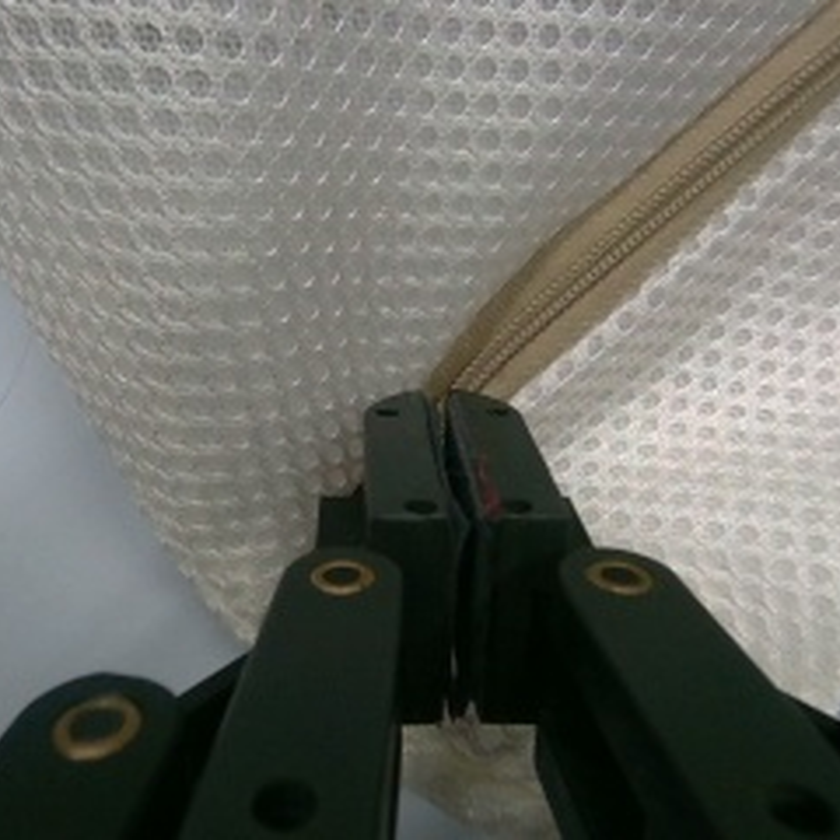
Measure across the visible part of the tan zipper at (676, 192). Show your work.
Actual size: about 1.1 cm
Opposite edges: (650, 162), (703, 223)
Size in the image = sqrt((703 - 650)^2 + (223 - 162)^2) = 81 px
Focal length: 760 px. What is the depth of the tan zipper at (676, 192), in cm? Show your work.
Distance = focal length * actual size / size in the image = 760 * 1.1 / 81 = 10.3 cm
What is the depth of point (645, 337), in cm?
10.0
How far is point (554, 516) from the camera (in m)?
0.071
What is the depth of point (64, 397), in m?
0.123
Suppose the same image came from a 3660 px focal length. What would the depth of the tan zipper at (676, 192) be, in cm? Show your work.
Distance = focal length * actual size / size in the image = 3660 * 1.1 / 81 = 49.7 cm
